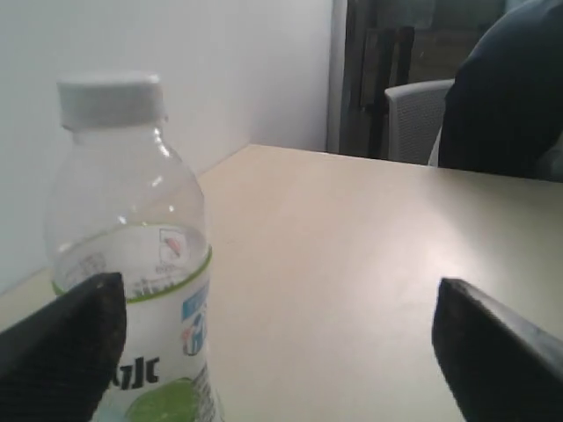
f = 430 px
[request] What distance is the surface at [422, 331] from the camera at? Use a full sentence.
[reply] The depth of the surface at [422, 331] is 0.330 meters.
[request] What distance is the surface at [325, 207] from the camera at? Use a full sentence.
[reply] The depth of the surface at [325, 207] is 0.530 meters.
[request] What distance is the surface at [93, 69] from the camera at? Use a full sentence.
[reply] The depth of the surface at [93, 69] is 0.422 meters.
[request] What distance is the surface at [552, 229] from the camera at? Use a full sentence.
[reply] The depth of the surface at [552, 229] is 0.492 meters.
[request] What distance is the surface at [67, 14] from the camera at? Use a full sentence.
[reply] The depth of the surface at [67, 14] is 0.383 meters.
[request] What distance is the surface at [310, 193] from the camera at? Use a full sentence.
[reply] The depth of the surface at [310, 193] is 0.570 meters.
